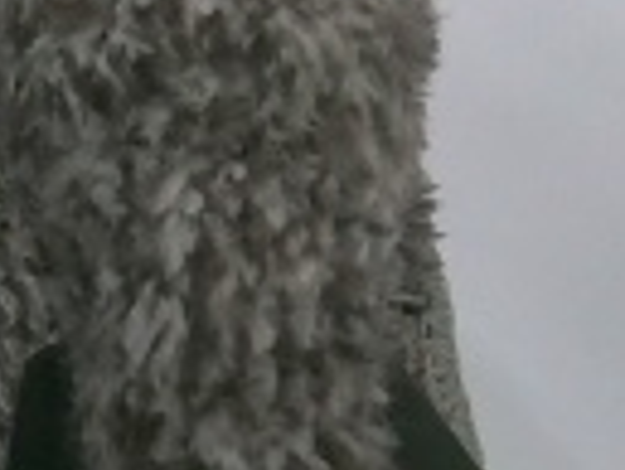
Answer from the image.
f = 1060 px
### Calculate the distance from point (448, 16) to point (157, 201). Use cm. A rough figure will do. Say it as you would aloud.
Twenty-five centimetres.

### Can you tell how far point (365, 21) is from the camera in cm? A rough figure will do. Say it as you would aloud.
Eight centimetres.

### Which sits closer to the camera, point (331, 84) or point (448, 16), in this frame?
Point (331, 84).

### depth check: point (608, 327) vs point (157, 201), which is farther
Point (608, 327).

### What distance is point (278, 467) from the camera at in cm? A rough figure will do. Say it as you would aloud.
Seven centimetres.

### Checking: how far is point (327, 249) from my camera right now in cm? A rough figure will do. Say it as you would aloud.
Eight centimetres.

### How far is point (608, 327) from point (365, 21) in cm? A rough figure will do. Say it as you would aloud.
Twenty centimetres.

